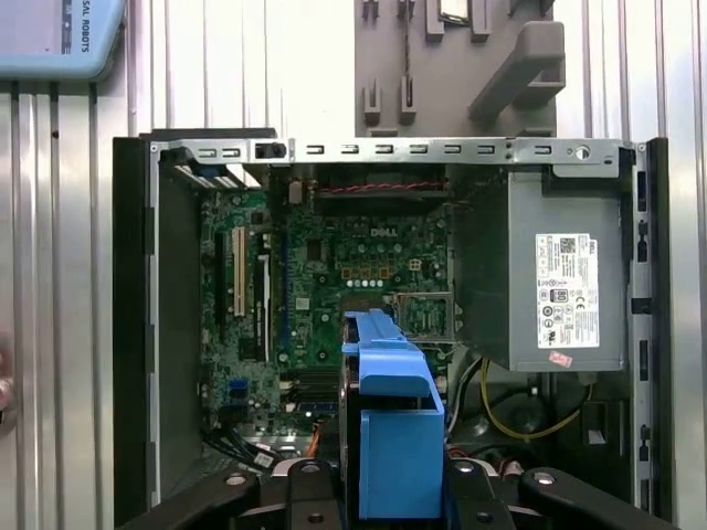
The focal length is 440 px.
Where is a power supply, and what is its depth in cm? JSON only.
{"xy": [557, 275], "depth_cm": 29.6}
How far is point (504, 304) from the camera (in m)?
0.30
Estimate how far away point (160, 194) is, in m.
0.29
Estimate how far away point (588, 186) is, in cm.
29.3
